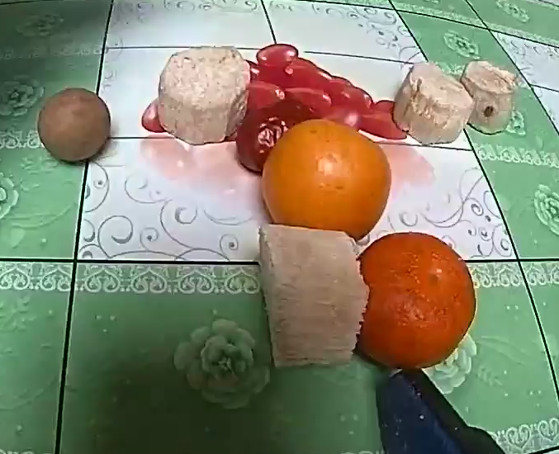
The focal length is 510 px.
### How far does the camera sit from point (228, 194)?
148 mm

### Can you measure point (198, 390) to point (239, 192)?
60 mm

### Checking: how far is point (390, 25) from my camera right now?
224 mm

### Under 210 mm from the camera, point (130, 280)?
yes

